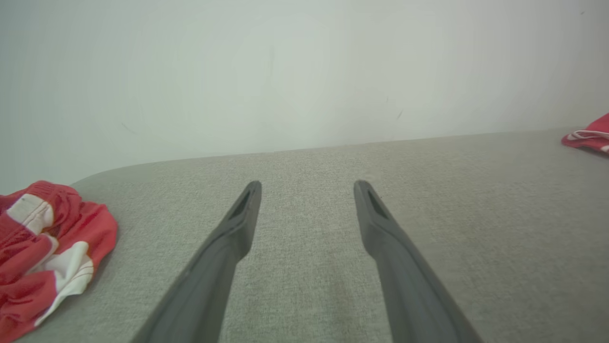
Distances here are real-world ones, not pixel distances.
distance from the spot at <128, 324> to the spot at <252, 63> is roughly 43.1 cm
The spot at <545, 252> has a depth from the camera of 16.1 cm.
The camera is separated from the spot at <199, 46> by 41.1 cm.
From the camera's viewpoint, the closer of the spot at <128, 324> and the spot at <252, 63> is the spot at <128, 324>.
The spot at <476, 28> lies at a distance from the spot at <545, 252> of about 47.3 cm.
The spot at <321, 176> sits 27.1 cm from the camera.
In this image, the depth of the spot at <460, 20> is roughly 42.2 cm.
